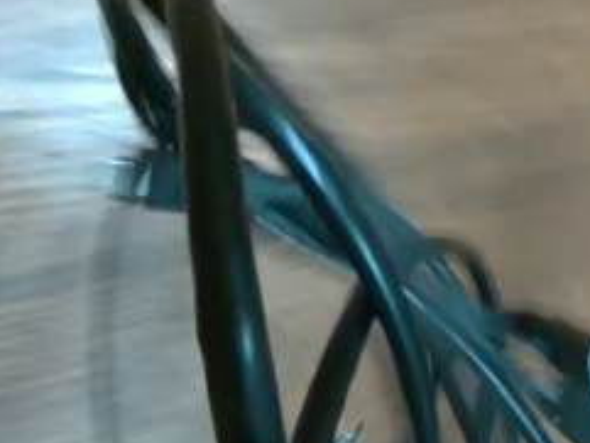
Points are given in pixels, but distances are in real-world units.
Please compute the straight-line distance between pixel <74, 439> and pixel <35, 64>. about 0.142m
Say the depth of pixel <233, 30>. about 0.329m
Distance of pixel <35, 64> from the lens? about 0.300m
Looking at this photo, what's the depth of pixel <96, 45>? about 0.308m
